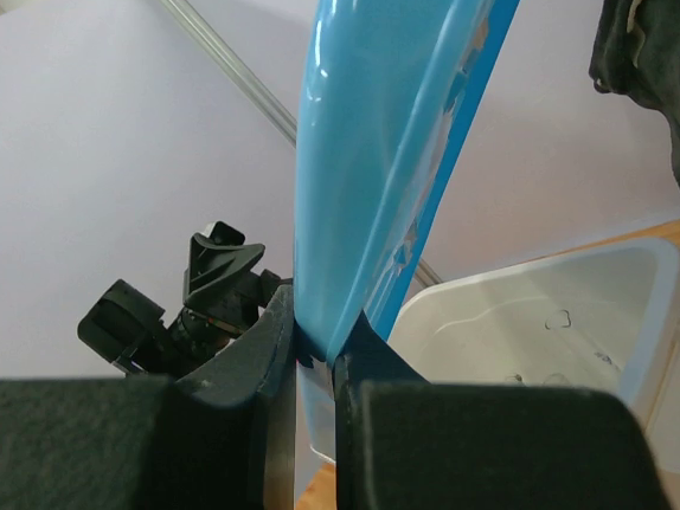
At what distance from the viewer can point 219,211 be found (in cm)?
86.3

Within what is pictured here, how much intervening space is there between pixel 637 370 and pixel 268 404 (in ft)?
0.820

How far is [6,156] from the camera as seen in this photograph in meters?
0.716

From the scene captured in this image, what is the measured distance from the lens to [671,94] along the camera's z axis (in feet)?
1.408

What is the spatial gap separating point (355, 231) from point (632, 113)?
2.082 feet

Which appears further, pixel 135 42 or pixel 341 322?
pixel 135 42

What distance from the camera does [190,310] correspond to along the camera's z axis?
402mm

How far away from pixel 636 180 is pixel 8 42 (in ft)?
3.307

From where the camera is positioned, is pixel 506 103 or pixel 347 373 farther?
pixel 506 103

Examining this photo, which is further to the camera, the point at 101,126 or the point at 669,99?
the point at 101,126

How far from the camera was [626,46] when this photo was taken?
432 mm

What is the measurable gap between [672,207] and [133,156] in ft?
2.790

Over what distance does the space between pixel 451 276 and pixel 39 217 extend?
2.557 feet

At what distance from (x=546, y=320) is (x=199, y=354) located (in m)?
0.337

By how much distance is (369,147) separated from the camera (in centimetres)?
8.1

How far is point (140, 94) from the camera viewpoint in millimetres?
844

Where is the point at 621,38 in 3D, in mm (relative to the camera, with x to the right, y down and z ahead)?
(269, -207, 429)

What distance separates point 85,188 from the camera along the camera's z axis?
761 millimetres

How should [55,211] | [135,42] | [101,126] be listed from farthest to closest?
[135,42]
[101,126]
[55,211]

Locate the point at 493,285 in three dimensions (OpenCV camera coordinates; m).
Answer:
(0.154, 0.031, 0.462)

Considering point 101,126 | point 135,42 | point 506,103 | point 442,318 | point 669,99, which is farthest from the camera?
point 135,42

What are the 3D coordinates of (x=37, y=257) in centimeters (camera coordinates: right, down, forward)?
(-46.7, 0.4, 70.5)

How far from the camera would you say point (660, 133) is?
571 millimetres
